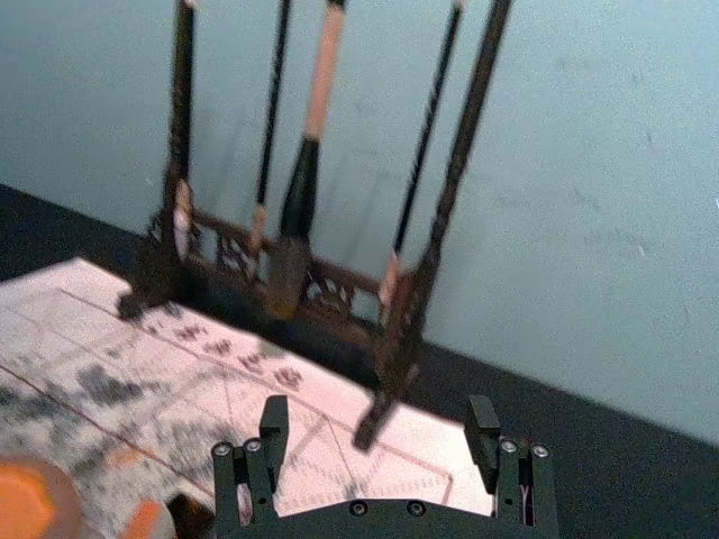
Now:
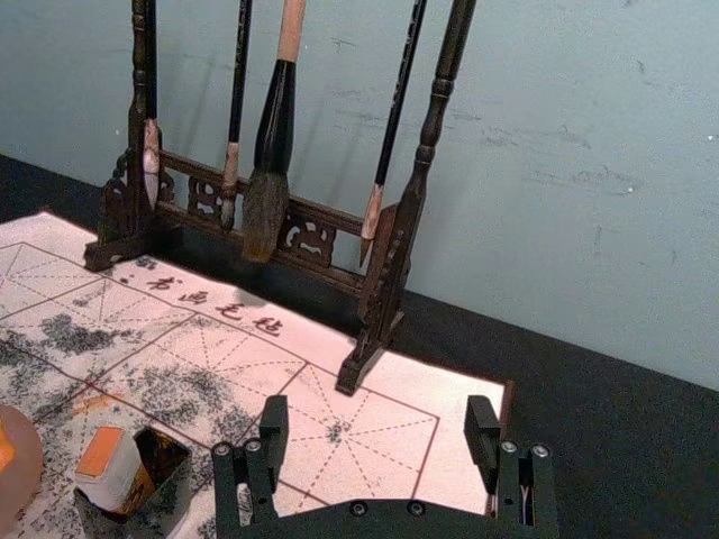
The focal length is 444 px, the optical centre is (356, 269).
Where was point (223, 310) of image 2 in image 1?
[246, 362]
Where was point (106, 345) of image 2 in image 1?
[136, 397]
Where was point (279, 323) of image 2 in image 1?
[299, 377]
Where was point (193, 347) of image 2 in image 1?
[217, 400]
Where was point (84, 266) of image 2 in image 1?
[116, 315]
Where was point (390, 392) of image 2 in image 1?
[405, 449]
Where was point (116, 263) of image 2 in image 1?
[145, 311]
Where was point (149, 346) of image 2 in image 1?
[177, 399]
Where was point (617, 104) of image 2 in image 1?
[626, 171]
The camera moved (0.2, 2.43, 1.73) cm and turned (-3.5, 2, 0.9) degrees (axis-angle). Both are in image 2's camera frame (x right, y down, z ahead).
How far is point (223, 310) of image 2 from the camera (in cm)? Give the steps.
Same point in image 1: (246, 362)
Lens distortion: small
With the camera's turn undone = (246, 362) rotated by (3.5, -2, -0.9) degrees = (232, 337)
Parallax in y = 337 − 310 = 27 px
Pixels from centre = 337 − 269 = 68 px
Depth = (focal length × move down − pixels from centre × move ahead) / parallax = (444 × 2.43 − 68 × 1.73) / 27 = (1078.92 − 117.64) / 27 = 961.28 / 27 = 35.6 cm
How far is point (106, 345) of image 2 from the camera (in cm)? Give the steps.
Same point in image 1: (136, 397)
Lens distortion: small
With the camera's turn undone = (136, 397) rotated by (3.5, -2, -0.9) degrees = (122, 374)
Parallax in y = 374 − 345 = 29 px
Pixels from centre = 374 − 269 = 105 px
Depth = (focal length × move down − pixels from centre × move ahead) / parallax = (444 × 2.43 − 105 × 1.73) / 29 = (1078.92 − 181.65) / 29 = 897.27 / 29 = 30.9 cm
